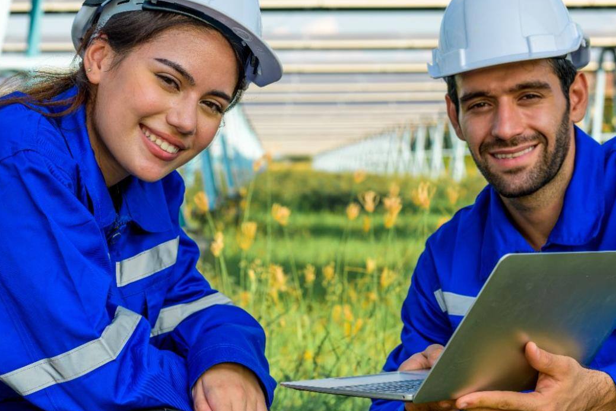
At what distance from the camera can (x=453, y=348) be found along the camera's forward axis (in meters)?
1.57

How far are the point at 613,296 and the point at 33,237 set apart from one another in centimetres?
99

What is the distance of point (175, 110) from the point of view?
1.82 meters

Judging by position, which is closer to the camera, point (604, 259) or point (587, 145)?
point (604, 259)

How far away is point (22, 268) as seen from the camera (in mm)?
1541

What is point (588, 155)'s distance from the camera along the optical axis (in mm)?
2207

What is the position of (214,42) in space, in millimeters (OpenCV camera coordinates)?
(-167, -291, 1866)

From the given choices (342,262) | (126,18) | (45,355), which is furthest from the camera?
(342,262)

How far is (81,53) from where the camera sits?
1.97 m

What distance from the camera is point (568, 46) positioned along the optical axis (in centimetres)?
220

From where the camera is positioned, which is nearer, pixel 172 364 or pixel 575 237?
pixel 172 364

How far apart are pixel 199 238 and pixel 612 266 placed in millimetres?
4094

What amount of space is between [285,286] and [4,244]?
187 centimetres

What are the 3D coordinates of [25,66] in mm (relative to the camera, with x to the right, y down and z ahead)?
(-1237, -608, 4535)

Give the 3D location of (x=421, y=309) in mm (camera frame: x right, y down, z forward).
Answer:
(251, 229, 2317)

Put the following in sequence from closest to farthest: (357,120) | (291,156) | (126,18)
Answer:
(126,18) < (357,120) < (291,156)

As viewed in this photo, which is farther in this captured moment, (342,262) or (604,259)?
(342,262)

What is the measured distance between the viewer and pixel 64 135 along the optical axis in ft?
5.70

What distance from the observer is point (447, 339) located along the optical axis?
91.3 inches

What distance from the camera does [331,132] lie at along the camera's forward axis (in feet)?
107

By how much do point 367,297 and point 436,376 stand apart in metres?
2.47

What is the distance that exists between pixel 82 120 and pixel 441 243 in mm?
893

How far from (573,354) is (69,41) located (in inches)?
508
